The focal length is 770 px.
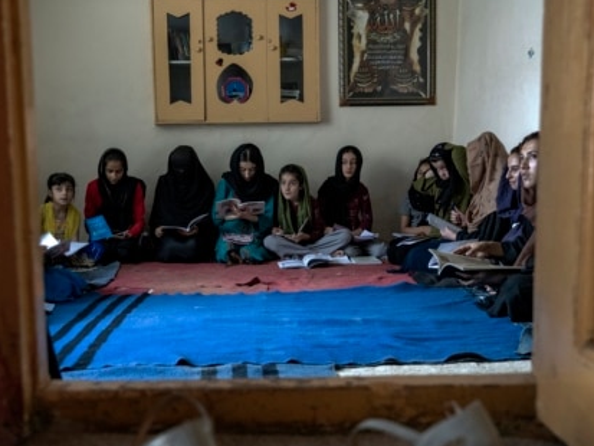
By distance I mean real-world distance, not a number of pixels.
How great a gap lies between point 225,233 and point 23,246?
3.62 metres

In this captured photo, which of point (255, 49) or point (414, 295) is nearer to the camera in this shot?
point (414, 295)

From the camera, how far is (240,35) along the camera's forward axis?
16.1ft

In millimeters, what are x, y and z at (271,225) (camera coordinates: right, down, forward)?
(-157, 14, 4680)

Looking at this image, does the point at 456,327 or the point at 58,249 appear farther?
the point at 58,249

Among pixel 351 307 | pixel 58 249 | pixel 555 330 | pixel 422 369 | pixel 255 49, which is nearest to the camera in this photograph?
pixel 555 330

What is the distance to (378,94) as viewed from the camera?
506 cm

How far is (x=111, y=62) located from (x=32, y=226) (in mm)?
4227

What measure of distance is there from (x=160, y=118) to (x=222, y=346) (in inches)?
108

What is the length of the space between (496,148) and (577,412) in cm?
338

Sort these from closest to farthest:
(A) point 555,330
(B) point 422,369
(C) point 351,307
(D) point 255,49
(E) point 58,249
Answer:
(A) point 555,330 → (B) point 422,369 → (C) point 351,307 → (E) point 58,249 → (D) point 255,49

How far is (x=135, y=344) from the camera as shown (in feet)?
8.52

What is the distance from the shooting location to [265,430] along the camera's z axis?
3.37 ft

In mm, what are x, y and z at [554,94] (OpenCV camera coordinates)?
(332, -166, 1000)

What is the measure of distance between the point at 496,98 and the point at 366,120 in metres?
1.04

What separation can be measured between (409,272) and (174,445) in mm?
3275

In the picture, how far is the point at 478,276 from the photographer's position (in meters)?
3.33

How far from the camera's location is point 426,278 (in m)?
3.55

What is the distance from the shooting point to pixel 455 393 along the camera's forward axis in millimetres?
1022

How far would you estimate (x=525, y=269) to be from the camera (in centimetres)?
320

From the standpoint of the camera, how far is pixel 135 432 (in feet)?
3.36

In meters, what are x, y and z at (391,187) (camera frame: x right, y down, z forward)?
(0.64, -0.24, 5.21)

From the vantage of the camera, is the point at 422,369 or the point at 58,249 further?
the point at 58,249
